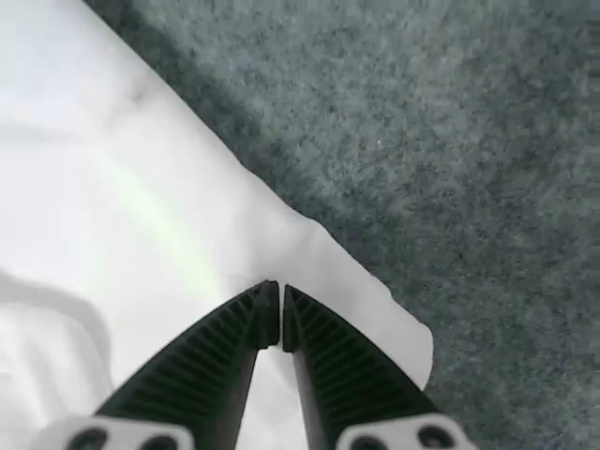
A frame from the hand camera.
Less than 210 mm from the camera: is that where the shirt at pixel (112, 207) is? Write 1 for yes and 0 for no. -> 1
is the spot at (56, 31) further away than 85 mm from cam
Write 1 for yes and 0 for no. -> 1
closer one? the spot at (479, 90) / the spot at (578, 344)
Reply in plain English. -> For the spot at (479, 90) versus the spot at (578, 344), closer to the camera is the spot at (479, 90).
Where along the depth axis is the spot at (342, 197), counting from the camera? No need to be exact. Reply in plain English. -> The camera is separated from the spot at (342, 197) by 144 mm.
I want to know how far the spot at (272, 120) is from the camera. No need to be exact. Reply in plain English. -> The range from the camera to the spot at (272, 120) is 134 mm.
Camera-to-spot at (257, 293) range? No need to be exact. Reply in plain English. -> The spot at (257, 293) sits 127 mm from the camera.
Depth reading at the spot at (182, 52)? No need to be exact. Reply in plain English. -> The scene depth at the spot at (182, 52) is 127 mm.
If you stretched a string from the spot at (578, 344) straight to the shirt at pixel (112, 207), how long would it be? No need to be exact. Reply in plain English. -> The 3D distance between the spot at (578, 344) and the shirt at pixel (112, 207) comes to 181 mm.
